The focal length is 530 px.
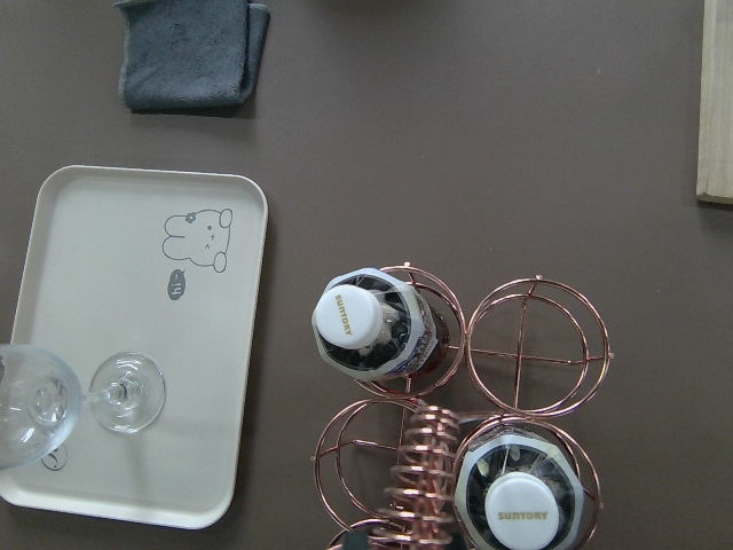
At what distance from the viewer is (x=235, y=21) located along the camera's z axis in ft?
1.676

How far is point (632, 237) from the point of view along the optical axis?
457mm

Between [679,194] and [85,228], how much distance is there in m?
0.537

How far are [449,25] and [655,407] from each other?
0.384 metres

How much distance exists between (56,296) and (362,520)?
34.2 centimetres

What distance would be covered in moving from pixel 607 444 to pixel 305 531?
0.260 m

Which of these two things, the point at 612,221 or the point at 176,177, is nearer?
the point at 612,221

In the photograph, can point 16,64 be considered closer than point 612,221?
No

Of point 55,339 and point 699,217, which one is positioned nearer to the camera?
point 699,217

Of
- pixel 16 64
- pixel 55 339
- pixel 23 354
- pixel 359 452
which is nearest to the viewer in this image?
pixel 23 354

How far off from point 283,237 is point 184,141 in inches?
5.37

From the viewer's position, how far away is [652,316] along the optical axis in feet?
1.464

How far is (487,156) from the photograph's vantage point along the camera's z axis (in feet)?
1.573

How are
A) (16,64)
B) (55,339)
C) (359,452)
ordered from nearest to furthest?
(359,452), (55,339), (16,64)

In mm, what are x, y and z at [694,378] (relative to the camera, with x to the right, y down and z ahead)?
(269, 83, 436)

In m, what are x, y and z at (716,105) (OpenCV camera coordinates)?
(0.298, -0.147, 0.452)

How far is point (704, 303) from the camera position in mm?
444

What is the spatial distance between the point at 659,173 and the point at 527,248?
0.432ft

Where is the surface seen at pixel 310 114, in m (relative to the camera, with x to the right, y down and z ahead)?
(-0.053, -0.154, 0.500)

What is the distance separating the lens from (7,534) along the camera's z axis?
18.34 inches

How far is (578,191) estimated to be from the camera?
18.41 inches

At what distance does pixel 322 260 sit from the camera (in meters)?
0.479

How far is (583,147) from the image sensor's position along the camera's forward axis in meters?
0.473
